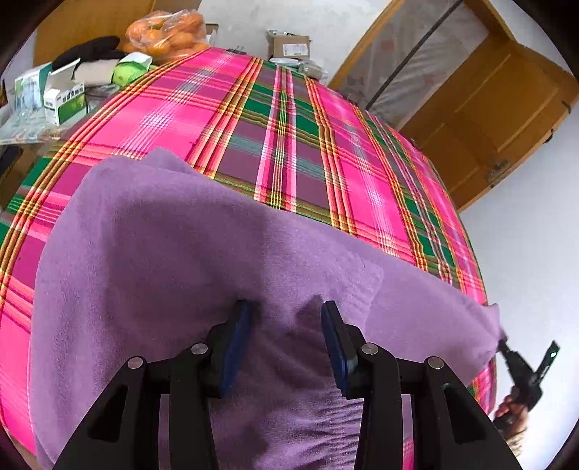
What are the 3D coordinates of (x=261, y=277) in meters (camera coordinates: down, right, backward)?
(0.015, -0.014, -0.113)

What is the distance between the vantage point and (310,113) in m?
0.319

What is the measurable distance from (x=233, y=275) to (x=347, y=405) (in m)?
0.105

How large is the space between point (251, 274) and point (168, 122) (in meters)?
0.194

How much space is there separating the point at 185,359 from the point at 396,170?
0.426 m

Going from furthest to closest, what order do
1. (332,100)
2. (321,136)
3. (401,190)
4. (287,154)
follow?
(332,100)
(401,190)
(321,136)
(287,154)

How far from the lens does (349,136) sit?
1.110 feet

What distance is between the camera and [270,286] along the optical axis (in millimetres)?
114

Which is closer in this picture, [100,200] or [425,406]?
[425,406]

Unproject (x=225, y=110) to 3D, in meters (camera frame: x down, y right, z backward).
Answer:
(-0.170, -0.078, -0.230)

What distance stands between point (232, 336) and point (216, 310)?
29 mm

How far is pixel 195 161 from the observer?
6.87 inches

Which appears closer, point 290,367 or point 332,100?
point 290,367

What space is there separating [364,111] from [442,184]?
31.1 centimetres

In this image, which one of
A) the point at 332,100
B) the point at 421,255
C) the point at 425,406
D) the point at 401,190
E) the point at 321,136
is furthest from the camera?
the point at 332,100

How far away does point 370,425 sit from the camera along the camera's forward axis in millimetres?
43

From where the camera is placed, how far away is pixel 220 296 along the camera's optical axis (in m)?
0.108

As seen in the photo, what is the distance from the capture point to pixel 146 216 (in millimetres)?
98

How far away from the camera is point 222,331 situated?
8.6 centimetres

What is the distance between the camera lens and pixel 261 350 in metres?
0.107

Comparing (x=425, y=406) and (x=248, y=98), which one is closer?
(x=425, y=406)

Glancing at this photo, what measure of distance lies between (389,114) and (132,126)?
6.522 ft

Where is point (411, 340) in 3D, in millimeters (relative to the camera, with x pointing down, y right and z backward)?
(81, 108, -162)
